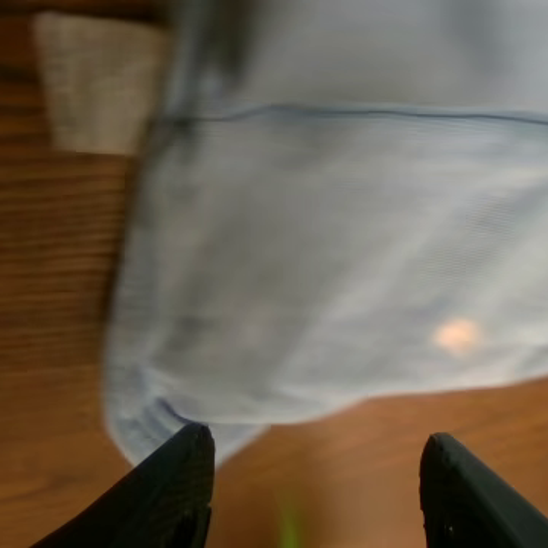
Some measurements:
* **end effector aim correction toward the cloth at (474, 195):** Right: 40 mm, then up: 35 mm.
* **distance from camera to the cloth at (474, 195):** 127 mm.
